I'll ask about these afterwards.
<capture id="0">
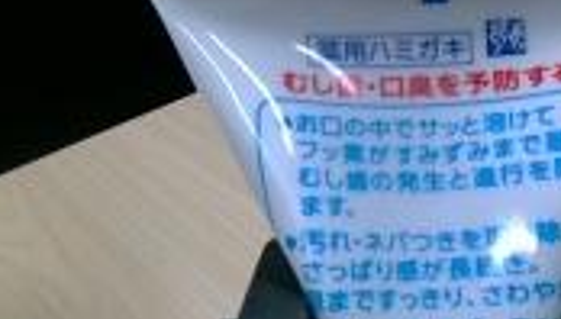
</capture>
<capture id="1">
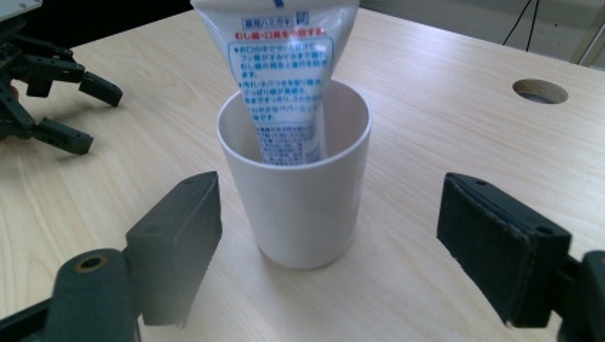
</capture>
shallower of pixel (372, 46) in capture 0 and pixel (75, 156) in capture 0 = pixel (372, 46) in capture 0
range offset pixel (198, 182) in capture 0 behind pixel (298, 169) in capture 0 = 0.44 m
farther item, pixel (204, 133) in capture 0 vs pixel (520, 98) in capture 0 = pixel (204, 133) in capture 0
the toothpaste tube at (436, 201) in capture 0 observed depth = 0.08 m
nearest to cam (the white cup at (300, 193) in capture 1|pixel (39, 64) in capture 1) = the white cup at (300, 193) in capture 1
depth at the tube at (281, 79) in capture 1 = 0.12 m
